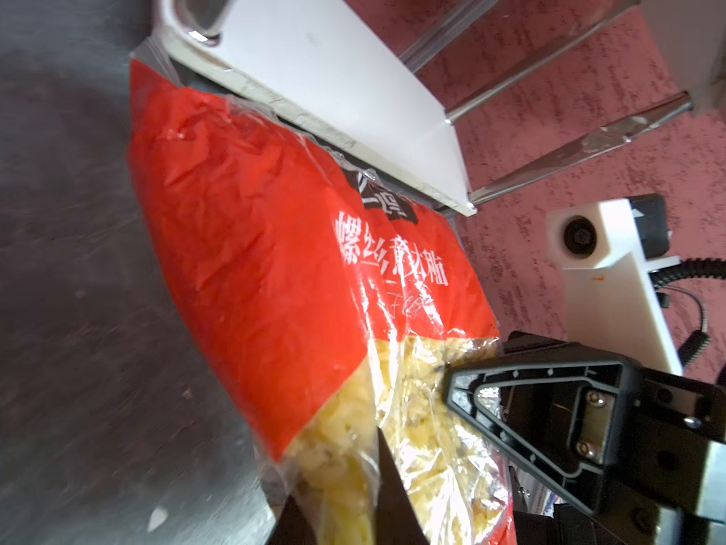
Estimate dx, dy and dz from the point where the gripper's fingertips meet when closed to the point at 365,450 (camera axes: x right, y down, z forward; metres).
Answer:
(0.006, -0.009, -0.018)

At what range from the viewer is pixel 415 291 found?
0.135 metres

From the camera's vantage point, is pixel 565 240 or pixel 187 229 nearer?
pixel 187 229

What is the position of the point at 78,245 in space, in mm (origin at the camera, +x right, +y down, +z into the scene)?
(-162, -14, 165)

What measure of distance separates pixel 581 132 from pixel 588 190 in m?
0.097

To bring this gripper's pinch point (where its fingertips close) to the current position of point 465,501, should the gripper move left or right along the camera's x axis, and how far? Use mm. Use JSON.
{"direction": "right", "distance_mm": 49}

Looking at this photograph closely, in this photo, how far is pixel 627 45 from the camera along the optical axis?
20.21 inches

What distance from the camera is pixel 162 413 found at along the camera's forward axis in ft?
0.574

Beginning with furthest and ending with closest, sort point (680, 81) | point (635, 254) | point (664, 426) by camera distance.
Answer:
point (680, 81) → point (635, 254) → point (664, 426)

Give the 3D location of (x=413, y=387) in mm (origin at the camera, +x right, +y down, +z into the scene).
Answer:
(20, 44, 127)

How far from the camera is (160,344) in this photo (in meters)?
0.183

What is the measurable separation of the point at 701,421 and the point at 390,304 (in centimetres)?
12.8

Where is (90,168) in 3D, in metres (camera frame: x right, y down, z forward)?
(-0.169, -0.060, 0.180)

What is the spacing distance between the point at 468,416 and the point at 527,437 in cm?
5.1

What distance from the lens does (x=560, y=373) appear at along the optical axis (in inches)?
5.69

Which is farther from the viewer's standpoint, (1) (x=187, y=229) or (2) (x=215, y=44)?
(2) (x=215, y=44)

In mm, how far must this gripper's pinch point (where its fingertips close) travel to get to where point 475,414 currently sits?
72

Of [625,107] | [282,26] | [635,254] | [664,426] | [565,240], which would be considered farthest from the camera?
[625,107]

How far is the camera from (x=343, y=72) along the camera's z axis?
12.67 inches

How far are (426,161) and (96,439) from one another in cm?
42.7

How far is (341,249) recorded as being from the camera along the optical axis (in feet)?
0.315

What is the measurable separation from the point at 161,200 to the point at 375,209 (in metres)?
0.079

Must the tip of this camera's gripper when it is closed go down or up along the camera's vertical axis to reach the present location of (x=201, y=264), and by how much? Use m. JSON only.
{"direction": "up", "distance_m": 0.052}

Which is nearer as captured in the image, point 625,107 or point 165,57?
point 165,57

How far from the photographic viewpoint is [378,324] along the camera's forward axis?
112mm

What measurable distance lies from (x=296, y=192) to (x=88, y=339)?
15.5 centimetres

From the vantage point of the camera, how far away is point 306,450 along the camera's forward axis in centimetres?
7.4
